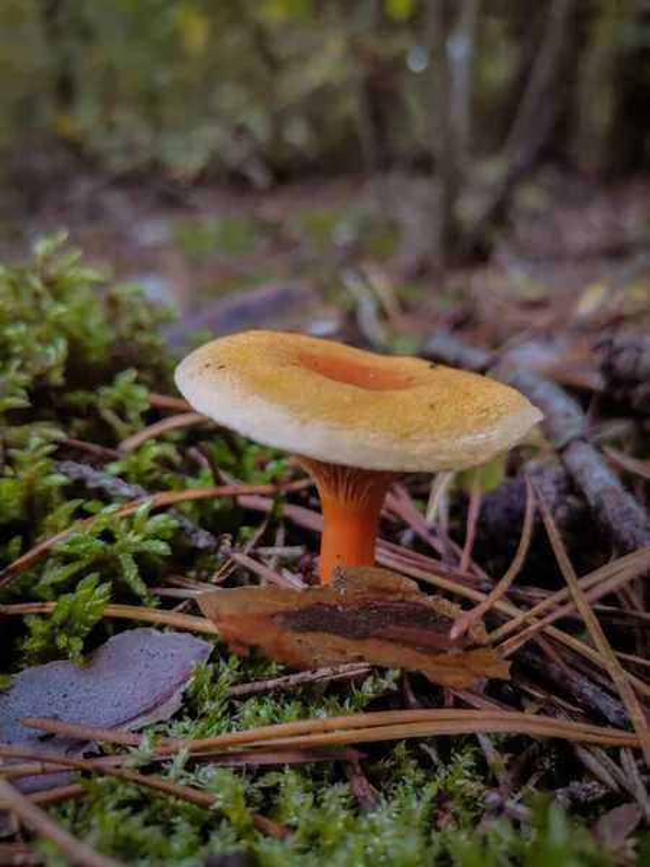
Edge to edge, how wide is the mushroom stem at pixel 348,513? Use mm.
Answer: 8 mm
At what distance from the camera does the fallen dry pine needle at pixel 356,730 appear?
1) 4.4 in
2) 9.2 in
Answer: 1)
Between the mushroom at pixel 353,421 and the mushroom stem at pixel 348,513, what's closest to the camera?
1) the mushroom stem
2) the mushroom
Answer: 2)
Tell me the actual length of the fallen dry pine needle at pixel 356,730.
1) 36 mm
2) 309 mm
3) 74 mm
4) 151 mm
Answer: 3)
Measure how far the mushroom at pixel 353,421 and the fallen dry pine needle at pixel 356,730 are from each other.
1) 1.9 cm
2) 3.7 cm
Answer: 2)
